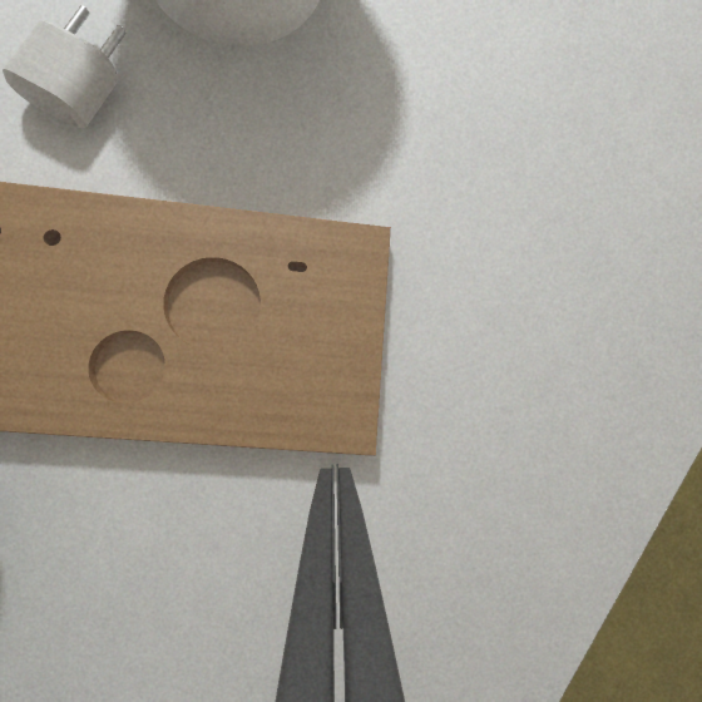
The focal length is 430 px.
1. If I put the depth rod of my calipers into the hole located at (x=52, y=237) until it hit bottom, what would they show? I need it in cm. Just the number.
0.8
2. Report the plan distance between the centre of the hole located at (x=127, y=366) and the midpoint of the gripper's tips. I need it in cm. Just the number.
9.5
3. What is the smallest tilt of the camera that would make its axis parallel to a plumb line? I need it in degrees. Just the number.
9
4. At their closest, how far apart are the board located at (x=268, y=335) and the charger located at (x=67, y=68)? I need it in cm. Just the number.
3.3
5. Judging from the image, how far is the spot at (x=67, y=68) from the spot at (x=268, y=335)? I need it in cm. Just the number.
14.6
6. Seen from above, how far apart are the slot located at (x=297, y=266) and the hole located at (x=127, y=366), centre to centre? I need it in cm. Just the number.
8.7
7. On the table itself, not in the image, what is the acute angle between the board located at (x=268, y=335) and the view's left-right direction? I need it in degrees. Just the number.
4
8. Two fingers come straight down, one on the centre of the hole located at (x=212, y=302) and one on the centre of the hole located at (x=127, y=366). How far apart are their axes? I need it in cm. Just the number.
4.5
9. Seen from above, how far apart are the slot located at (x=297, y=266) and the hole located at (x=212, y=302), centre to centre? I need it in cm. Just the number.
4.2
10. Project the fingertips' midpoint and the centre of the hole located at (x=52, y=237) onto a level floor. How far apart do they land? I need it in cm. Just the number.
15.5
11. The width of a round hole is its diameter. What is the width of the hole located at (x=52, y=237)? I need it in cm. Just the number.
0.7
